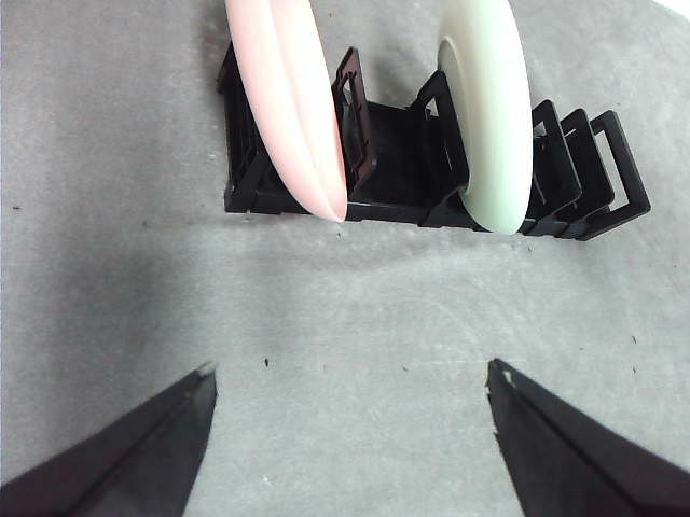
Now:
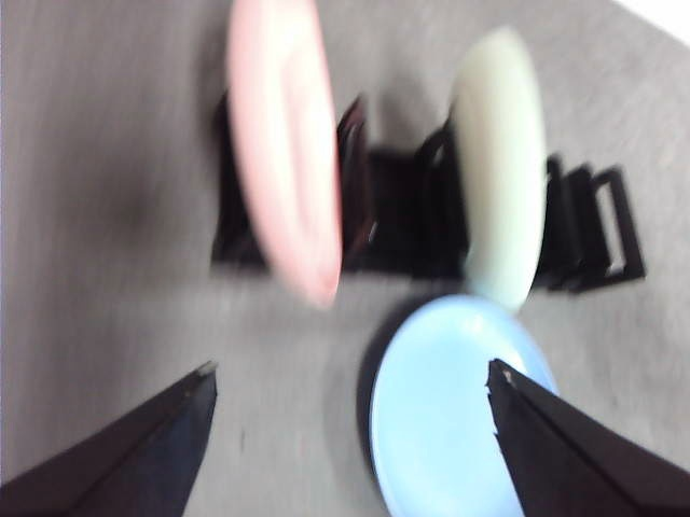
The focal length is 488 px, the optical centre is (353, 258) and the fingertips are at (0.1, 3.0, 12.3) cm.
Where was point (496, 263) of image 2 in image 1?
[491, 189]
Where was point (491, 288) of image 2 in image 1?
[490, 216]
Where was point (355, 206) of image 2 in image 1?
[356, 151]
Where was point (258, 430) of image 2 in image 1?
[281, 357]
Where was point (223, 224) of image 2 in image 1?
[234, 168]
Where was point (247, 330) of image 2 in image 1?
[265, 269]
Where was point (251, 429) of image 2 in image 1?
[274, 357]
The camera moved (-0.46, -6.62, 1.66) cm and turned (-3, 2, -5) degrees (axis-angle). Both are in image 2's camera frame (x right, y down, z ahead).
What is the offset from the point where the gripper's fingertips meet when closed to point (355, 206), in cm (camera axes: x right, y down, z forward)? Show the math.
In image 1: (356, 151)
Lens distortion: small
Without the rotation = (356, 151) rotated by (3, -2, 5) degrees = (349, 124)
Parallax in y = 124 - 206 = -82 px
Pixels from centre = 124 - 258 = -134 px
Depth = (focal length × move down - pixels from centre × move ahead) / parallax = (488 × (-6.62) - (-134) × 1.66) / (-82) = (-3230.56 - (-222.44)) / (-82) = -3008.12 / (-82) = 36.7 cm
Right of the camera = (x - centre x) × depth / focal length = (355 - 353) × 36.7 / 488 = 0.2 cm
Down from the camera = (y - centre y) × depth / focal length = (206 - 258) × 36.7 / 488 = -3.9 cm
From the fingertips = (right, down, depth) - fingertips = (0.2, -3.9, 36.7) - (0.1, 3.0, 12.3) = (0.1, -6.9, 24.4) cm
Would closing now pinch that exact spot? no
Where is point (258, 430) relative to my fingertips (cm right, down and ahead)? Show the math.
In image 1: (281, 357)
Lens distortion: small
Without the rotation = (281, 357) rotated by (3, -2, 5) degrees = (257, 324)
Parallax in y = 324 - 430 = -106 px
Pixels from centre = 324 - 258 = 66 px
Depth = (focal length × move down - pixels from centre × move ahead) / parallax = (488 × (-6.62) - 66 × 1.66) / (-106) = (-3230.56 - 109.56) / (-106) = -3340.12 / (-106) = 31.5 cm
Right of the camera = (x - centre x) × depth / focal length = (258 - 353) × 31.5 / 488 = -6.1 cm
Down from the camera = (y - centre y) × depth / focal length = (430 - 258) × 31.5 / 488 = 11.1 cm
From the fingertips = (right, down, depth) - fingertips = (-6.1, 11.1, 31.5) - (0.1, 3.0, 12.3) = (-6.2, 8.1, 19.2) cm
Would closing now pinch that exact spot? no
